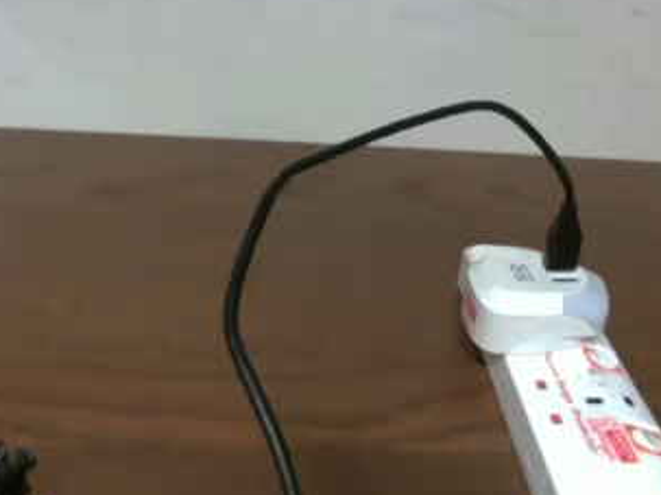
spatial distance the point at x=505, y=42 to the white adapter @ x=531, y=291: 31.6 centimeters
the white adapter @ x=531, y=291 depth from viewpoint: 33.5 centimeters
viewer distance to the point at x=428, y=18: 57.0 centimeters
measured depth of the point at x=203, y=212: 50.4 centimeters
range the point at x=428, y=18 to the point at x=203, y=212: 24.2 centimeters
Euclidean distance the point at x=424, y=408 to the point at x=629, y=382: 10.0 centimeters
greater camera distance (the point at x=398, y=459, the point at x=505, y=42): The point at x=505, y=42
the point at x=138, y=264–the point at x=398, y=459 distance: 21.2 centimeters
